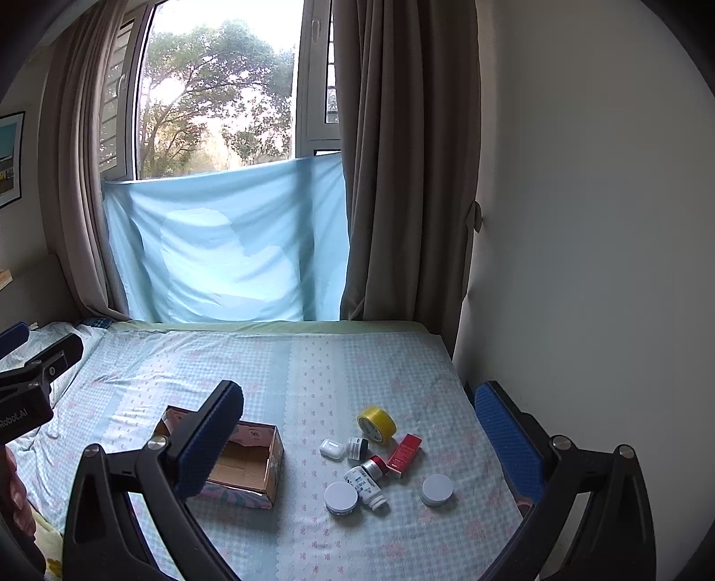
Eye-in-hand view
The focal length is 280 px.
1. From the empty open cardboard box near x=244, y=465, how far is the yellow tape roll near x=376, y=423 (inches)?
13.6
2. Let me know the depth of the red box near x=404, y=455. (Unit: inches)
22.1
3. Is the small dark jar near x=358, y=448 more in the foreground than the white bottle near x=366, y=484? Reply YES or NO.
NO.
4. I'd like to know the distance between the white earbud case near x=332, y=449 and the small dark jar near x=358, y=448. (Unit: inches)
2.7
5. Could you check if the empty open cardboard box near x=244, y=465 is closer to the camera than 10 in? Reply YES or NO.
NO.
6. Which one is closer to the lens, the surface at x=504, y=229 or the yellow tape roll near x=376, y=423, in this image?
yellow tape roll near x=376, y=423
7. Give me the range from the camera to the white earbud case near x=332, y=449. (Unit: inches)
23.5
